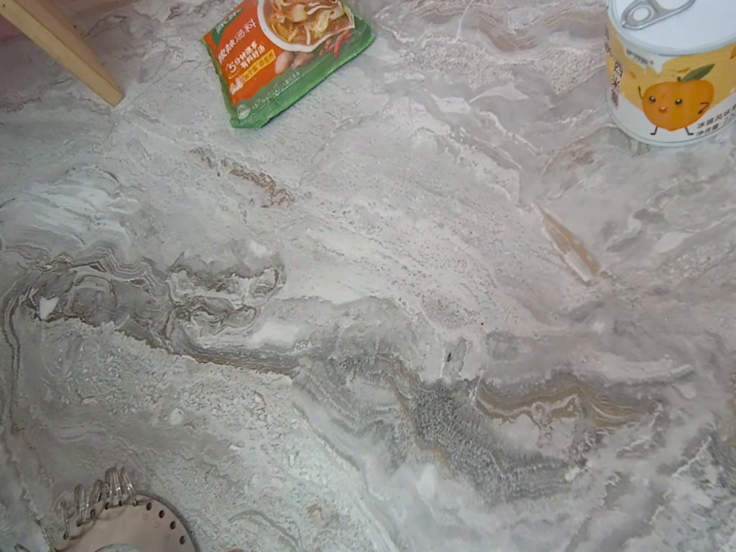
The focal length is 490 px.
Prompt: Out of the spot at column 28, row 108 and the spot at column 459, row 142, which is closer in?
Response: spot at column 459, row 142

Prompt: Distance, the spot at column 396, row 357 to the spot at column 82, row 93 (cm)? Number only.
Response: 44.4

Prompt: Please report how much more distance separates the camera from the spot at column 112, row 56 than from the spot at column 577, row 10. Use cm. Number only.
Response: 23.2

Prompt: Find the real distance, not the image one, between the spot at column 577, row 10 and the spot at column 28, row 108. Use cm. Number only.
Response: 54.4

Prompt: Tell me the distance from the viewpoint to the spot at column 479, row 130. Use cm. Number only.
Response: 31.5

